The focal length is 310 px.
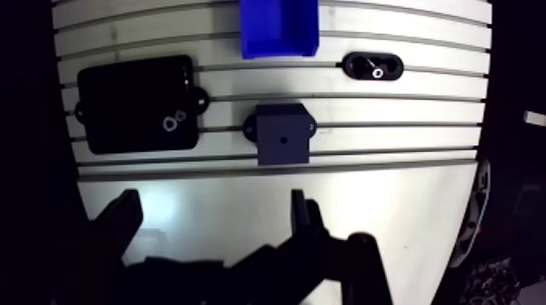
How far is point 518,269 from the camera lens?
212.9 centimetres

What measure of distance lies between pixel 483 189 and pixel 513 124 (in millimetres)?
1544

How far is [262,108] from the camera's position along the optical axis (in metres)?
0.466

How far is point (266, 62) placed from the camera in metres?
0.464

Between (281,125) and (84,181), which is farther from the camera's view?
(84,181)

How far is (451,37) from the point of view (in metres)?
0.453

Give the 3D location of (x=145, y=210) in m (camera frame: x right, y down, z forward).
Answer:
(-0.230, 0.091, 0.537)

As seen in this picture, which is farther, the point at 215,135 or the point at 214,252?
the point at 214,252

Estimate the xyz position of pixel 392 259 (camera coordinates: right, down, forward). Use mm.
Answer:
(269, 215, 621)

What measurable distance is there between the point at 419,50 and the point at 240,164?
1.204ft

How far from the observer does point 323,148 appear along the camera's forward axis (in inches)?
20.58

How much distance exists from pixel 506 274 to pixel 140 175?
2750 mm

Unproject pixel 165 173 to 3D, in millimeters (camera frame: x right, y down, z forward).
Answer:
(-183, 23, 524)

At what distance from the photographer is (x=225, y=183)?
527 mm

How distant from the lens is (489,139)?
1.581 meters

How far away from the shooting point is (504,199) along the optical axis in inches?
70.48

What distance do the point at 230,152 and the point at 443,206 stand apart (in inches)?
17.56

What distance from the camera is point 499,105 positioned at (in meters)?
1.501

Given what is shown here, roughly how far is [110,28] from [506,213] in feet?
8.480

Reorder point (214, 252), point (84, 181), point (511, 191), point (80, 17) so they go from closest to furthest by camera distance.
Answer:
point (80, 17), point (84, 181), point (214, 252), point (511, 191)

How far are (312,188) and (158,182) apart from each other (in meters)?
0.268

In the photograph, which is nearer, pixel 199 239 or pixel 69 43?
pixel 69 43

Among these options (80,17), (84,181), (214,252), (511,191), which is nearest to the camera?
(80,17)
